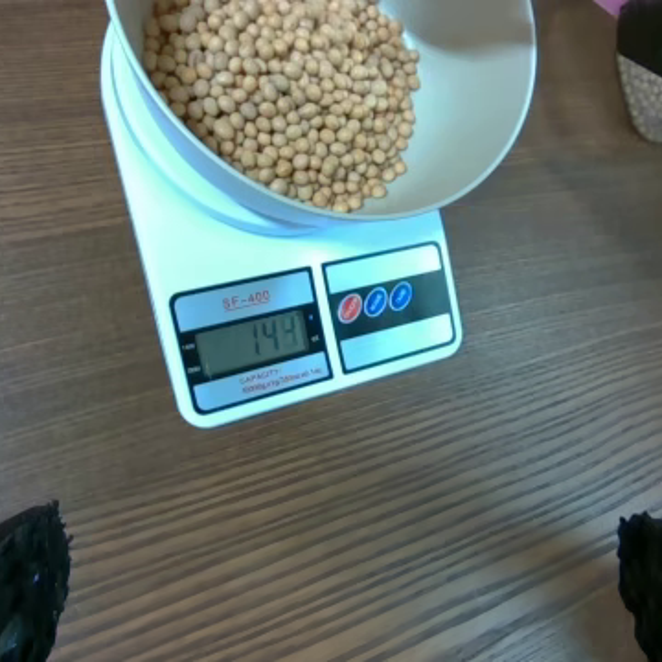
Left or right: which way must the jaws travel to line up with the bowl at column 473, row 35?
Right.

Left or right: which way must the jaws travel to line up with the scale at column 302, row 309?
Left.

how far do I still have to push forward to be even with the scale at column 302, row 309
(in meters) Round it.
Around 0.19 m.

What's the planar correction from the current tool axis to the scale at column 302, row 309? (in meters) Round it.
Left by 0.03 m, down by 0.04 m.

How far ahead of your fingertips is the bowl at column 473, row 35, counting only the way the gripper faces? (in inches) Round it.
Around 9 in.

